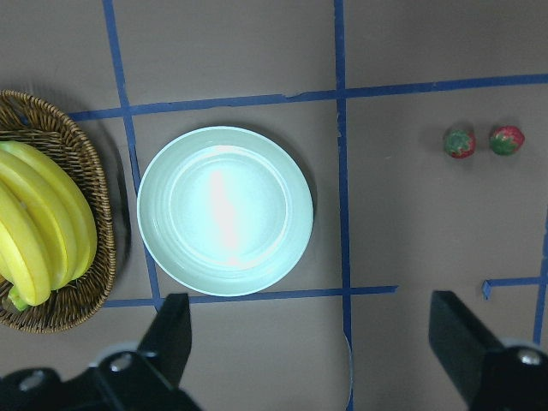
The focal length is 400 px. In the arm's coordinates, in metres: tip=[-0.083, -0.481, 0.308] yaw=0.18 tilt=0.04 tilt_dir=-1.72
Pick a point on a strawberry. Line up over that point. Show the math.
Strawberry: at (507, 139)
Spot straight below the gripper: (299, 176)
Gap right in the image ≈ 0.216 m
Gap up in the image ≈ 0.038 m
Image right, in the arm's axes = (cos(yaw), sin(yaw)) = (cos(0.18), sin(0.18)) = (0.984, 0.179)
Image up, in the arm's axes = (-sin(yaw), cos(yaw)) = (-0.179, 0.984)
Move = gap right × image right + gap up × image up = 0.216 × (0.984, 0.179) + 0.038 × (-0.179, 0.984) = (0.206, 0.076) m
Goal = tip + move = (-0.083, -0.481) + (0.206, 0.076) = (0.123, -0.405) m
Length of the move = √(0.206² + 0.076²) = 0.220 m
Lined up to begin with (within 0.02 m)? 0.220 ≥ 0.02, so no
